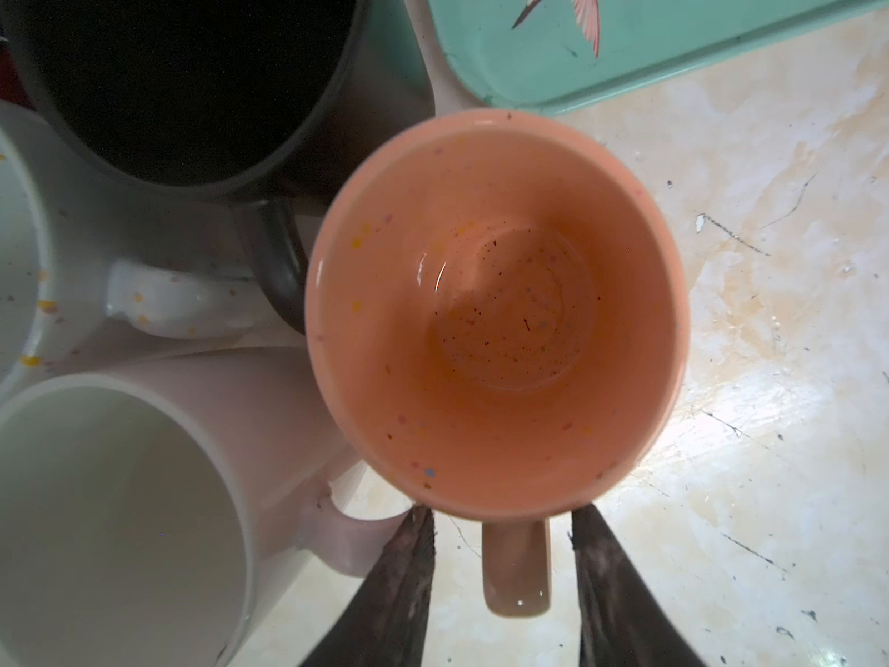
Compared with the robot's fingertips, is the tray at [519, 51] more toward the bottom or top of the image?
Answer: top
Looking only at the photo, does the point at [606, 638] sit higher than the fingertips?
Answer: no
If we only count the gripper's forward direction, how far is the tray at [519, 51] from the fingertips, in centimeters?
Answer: about 13.7 cm
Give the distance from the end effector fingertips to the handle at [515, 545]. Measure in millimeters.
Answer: about 6 mm
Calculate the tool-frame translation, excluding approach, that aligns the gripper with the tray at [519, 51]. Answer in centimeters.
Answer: right 1.0 cm, then up 11.3 cm
